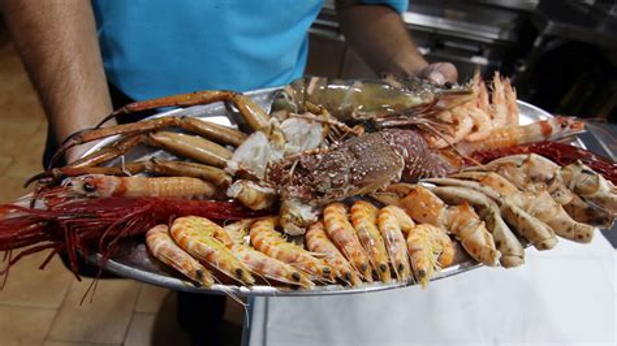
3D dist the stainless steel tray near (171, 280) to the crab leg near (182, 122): 24 cm
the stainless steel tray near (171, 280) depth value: 55 cm
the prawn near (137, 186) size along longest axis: 20 cm
